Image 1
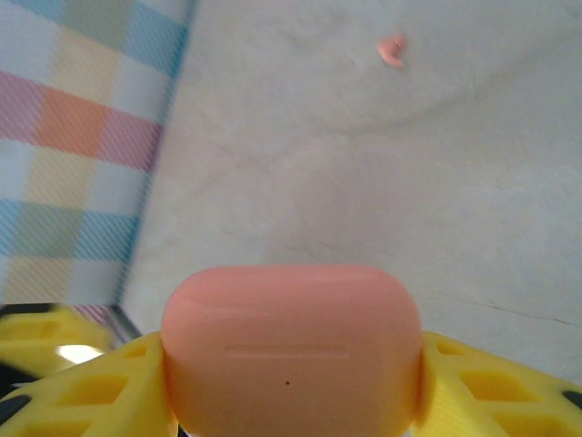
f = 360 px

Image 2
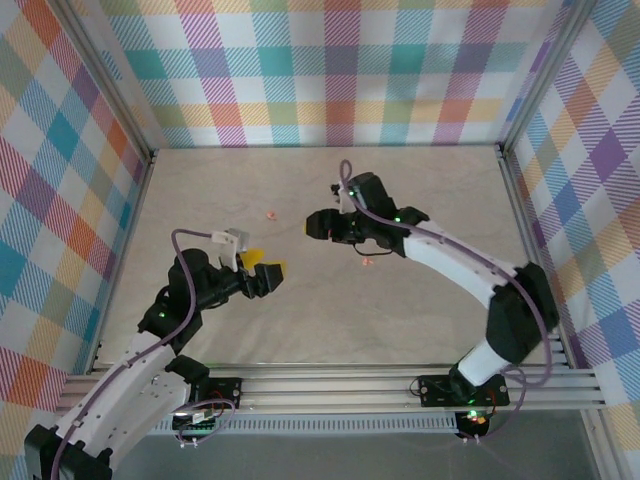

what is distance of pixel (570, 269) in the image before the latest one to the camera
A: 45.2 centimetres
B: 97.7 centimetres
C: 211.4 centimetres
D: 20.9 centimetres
D
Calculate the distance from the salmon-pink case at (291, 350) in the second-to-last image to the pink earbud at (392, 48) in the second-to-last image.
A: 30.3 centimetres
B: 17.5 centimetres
A
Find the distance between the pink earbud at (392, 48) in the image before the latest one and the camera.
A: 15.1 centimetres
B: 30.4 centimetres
B
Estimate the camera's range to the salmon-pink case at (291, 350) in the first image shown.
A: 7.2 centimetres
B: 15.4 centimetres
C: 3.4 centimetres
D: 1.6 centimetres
A
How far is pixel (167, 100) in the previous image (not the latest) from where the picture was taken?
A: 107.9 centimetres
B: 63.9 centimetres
B
